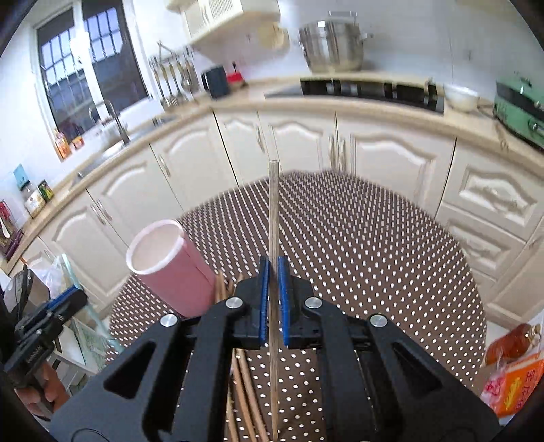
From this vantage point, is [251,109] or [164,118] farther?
[164,118]

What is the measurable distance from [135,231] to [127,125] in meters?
0.774

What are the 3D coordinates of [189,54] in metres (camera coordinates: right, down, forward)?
(-0.689, -1.272, 1.269)

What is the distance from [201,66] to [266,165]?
3.864 feet

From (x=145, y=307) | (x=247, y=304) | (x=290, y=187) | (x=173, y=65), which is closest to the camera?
(x=247, y=304)

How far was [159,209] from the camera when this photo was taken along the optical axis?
1.089 metres

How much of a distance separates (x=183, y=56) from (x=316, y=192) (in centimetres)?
168.5

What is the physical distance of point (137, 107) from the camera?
122.0 cm

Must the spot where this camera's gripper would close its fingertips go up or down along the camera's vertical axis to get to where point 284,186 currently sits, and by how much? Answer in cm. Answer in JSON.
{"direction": "up", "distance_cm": 8.5}

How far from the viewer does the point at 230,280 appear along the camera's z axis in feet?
0.924

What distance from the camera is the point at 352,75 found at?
2.057 ft

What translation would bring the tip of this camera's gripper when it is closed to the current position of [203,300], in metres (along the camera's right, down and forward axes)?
(-0.089, 0.076, 0.104)

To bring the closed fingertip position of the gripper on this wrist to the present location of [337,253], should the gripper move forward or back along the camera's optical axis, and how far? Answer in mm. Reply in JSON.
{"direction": "forward", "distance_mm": 151}

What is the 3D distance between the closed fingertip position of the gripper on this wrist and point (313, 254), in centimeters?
17.0

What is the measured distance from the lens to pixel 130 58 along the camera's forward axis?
1.012 meters

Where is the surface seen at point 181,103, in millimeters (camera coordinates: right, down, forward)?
(-738, -853, 1417)

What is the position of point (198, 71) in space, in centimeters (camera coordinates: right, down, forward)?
(-63.4, -116.0, 140.2)

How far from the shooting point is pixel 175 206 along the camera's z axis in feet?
3.824

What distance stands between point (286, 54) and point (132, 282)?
58.47 inches

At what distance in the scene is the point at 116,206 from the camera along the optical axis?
0.881 meters

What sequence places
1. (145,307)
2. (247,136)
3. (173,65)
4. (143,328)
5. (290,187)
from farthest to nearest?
1. (173,65)
2. (247,136)
3. (290,187)
4. (145,307)
5. (143,328)

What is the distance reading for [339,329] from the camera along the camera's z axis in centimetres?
6.2

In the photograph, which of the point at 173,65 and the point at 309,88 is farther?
the point at 173,65

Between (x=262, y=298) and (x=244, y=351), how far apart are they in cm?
17.2

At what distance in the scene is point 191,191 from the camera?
1.216 m

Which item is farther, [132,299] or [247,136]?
[247,136]

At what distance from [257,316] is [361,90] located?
0.790m
